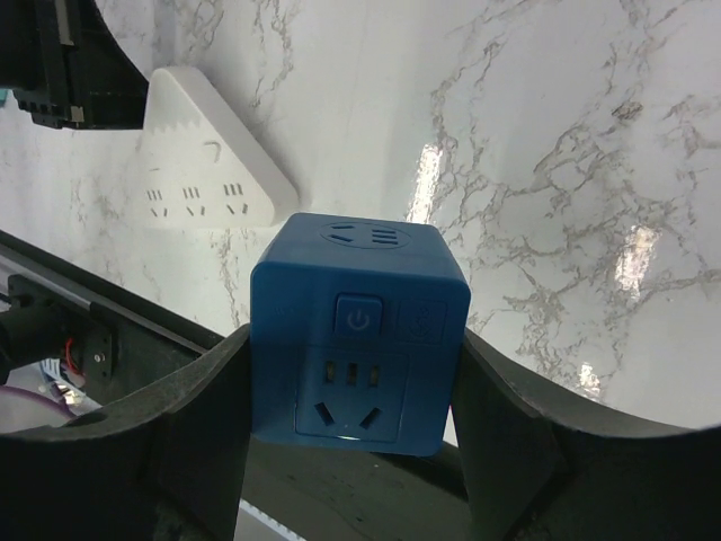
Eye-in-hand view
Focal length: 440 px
### Facing the lens head-on, would the white adapter be off to your right or left?
right

### To move the blue cube @ (358, 301) onto the spot of the white adapter by the shortest path, which way does it go in the image, right or left?
left

### A rope from the camera is just long enough to reach the blue cube @ (358, 301). Would it reach the white adapter too?
no

### If the white adapter is ranked as more distant from the camera than the blue cube @ (358, 301), is that ranking correct or wrong?
correct

